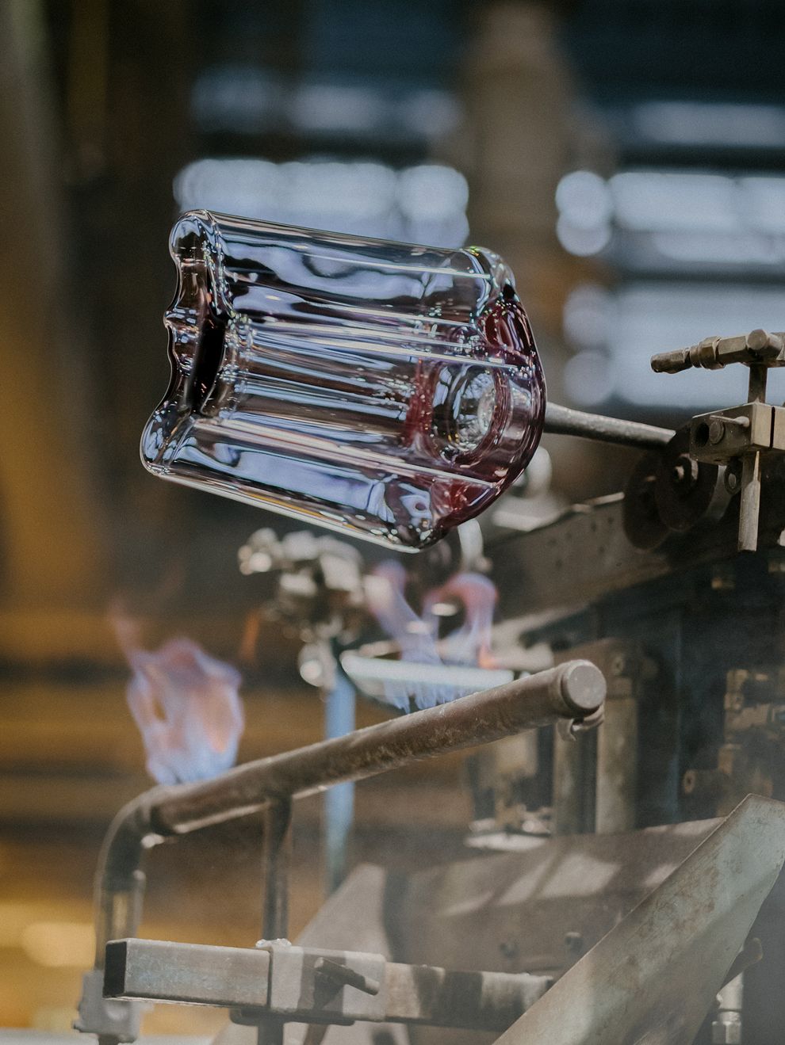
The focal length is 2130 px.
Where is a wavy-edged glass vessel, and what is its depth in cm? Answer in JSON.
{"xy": [345, 377], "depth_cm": 126.3}
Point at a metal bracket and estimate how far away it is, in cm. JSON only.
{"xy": [319, 985], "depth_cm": 124.4}
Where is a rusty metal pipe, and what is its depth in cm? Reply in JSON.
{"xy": [331, 769], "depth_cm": 131.3}
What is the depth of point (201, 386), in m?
1.24
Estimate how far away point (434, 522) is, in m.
1.31
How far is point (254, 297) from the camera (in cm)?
123.5
